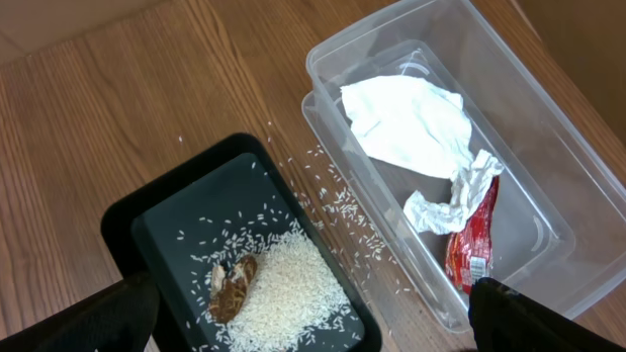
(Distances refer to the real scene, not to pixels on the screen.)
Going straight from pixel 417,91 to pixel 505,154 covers 13.7 centimeters.
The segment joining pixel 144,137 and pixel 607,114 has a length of 59.3 centimeters.
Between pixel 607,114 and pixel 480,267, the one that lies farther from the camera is pixel 607,114.
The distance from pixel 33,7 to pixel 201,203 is 30.3 centimeters.
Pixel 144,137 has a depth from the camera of 40.3 centimeters.
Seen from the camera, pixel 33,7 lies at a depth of 38.4 centimeters.
